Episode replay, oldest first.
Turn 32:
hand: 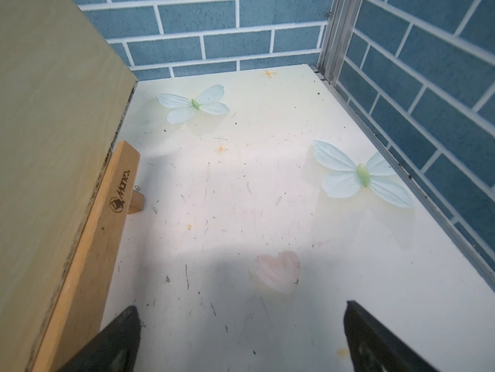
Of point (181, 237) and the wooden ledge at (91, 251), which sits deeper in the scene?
point (181, 237)
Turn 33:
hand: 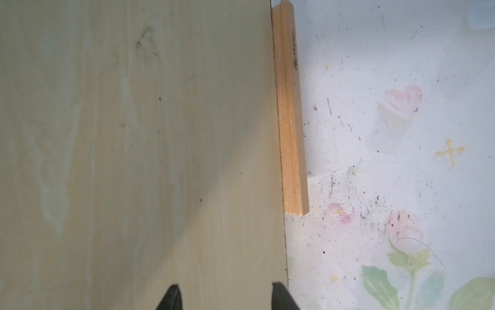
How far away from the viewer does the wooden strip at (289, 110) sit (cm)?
24.4 centimetres
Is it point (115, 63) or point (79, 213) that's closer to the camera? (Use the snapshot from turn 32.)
point (79, 213)
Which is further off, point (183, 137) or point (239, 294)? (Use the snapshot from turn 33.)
point (239, 294)
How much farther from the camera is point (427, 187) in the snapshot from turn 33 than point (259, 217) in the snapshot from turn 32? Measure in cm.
8.4 centimetres
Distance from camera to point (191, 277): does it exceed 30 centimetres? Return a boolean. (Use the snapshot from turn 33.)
false
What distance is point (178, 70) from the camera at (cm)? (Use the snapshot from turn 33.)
13.6 centimetres
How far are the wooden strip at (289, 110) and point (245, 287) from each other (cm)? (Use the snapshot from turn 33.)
15.1 centimetres
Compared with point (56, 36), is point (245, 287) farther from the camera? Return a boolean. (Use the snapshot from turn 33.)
true
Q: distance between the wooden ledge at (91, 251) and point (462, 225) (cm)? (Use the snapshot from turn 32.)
36.0 centimetres
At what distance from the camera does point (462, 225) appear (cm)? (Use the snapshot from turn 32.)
24.9 centimetres
